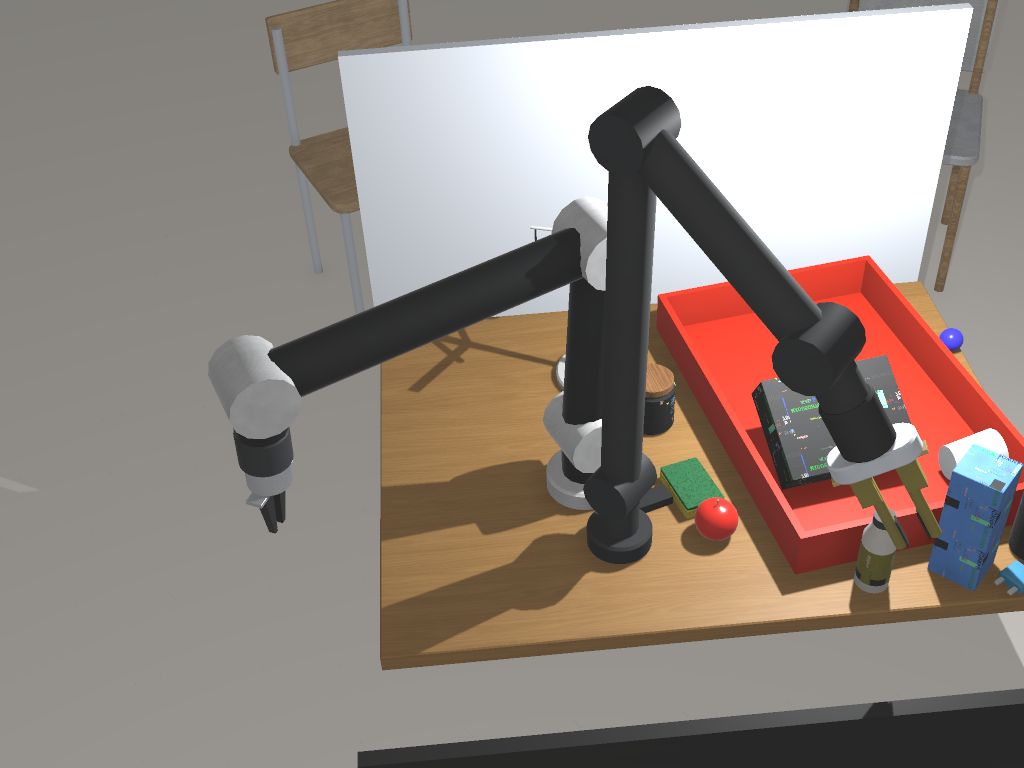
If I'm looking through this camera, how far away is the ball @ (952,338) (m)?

The ball @ (952,338) sits about 2.10 m away.

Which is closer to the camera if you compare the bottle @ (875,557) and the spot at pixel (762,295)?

The spot at pixel (762,295) is closest.

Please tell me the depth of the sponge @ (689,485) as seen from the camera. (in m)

Roughly 1.87 m from the viewpoint.

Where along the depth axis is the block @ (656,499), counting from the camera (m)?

It's roughly 1.86 m from the lens.

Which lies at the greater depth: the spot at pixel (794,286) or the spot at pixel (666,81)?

The spot at pixel (666,81) sits farther back.

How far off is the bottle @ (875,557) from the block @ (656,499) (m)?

Around 0.34 m.

